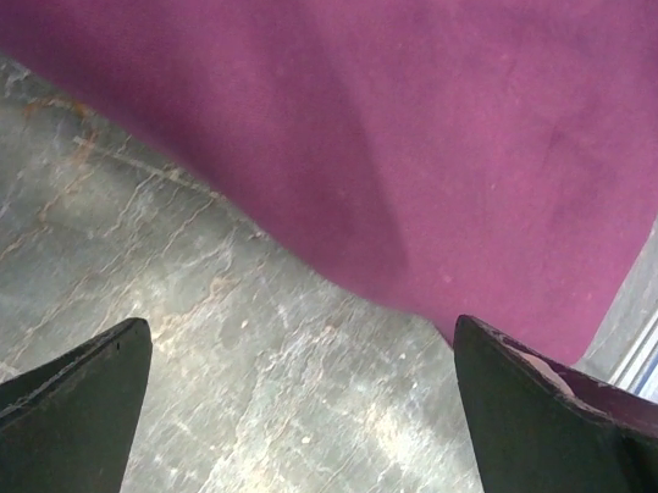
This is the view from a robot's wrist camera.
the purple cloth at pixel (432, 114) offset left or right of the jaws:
right 43 millimetres
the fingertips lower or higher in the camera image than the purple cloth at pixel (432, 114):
lower
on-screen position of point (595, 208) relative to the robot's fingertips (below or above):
above
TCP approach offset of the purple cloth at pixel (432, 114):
65 millimetres
